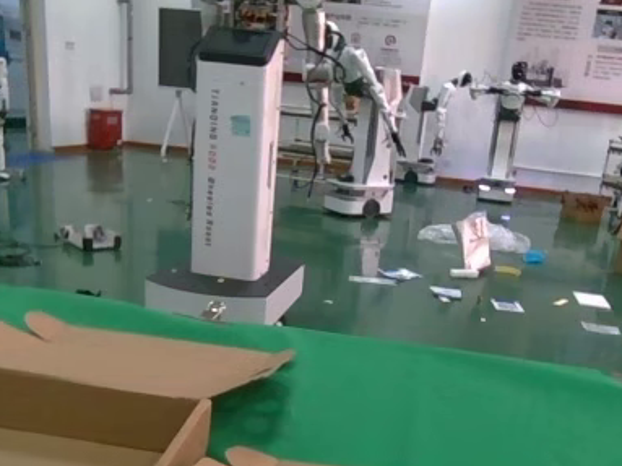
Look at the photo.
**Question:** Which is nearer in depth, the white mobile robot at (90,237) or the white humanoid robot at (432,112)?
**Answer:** the white mobile robot

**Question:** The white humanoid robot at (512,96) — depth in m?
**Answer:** approximately 6.413 m

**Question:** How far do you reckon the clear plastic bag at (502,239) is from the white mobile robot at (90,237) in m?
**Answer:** approximately 3.084 m

